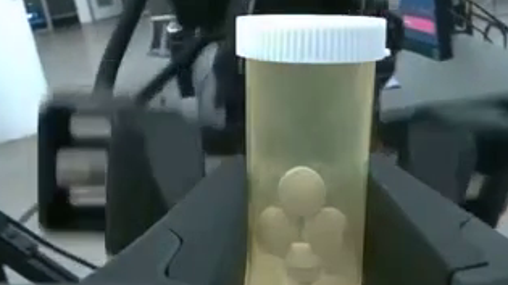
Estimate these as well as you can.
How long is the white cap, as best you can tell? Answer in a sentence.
Physically, the white cap is about 0.026 metres in length.
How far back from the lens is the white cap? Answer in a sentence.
The image puts the white cap at a depth of 0.085 metres.
